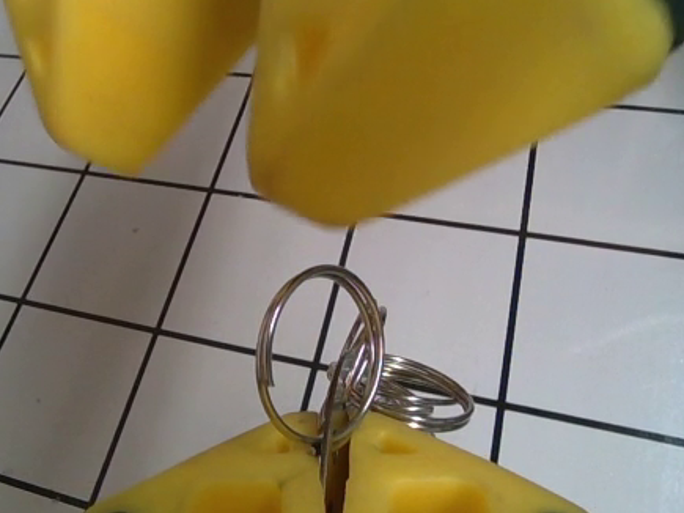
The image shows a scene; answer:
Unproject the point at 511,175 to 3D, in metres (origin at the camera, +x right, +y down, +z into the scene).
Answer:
(0.104, -0.050, 0.382)

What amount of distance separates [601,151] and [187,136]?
27.3 centimetres

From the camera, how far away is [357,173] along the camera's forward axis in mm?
58

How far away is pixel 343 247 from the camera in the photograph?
37.7 centimetres

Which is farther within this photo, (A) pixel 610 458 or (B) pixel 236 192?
(B) pixel 236 192

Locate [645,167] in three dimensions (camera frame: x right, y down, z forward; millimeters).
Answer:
(180, -53, 371)

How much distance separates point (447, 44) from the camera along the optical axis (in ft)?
0.155

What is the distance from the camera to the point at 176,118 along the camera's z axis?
3.77 inches

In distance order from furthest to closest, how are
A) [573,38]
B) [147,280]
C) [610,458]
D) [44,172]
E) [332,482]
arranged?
[44,172] > [147,280] > [610,458] > [332,482] > [573,38]

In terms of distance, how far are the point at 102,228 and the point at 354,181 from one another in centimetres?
38.6

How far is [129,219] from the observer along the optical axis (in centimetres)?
41.0

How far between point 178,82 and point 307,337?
273 mm

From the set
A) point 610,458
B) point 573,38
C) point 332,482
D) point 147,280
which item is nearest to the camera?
point 573,38

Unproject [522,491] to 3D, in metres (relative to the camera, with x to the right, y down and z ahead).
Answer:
(0.020, 0.026, 0.071)

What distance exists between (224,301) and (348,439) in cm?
29.9

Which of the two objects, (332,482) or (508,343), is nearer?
(332,482)

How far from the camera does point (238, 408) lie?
13.57 inches

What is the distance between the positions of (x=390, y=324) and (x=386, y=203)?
294 millimetres

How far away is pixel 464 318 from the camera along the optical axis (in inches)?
13.70

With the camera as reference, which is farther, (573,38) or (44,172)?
(44,172)

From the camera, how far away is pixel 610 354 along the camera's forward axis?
329 mm

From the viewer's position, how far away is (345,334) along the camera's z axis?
353 mm

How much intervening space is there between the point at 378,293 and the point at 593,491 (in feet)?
0.476
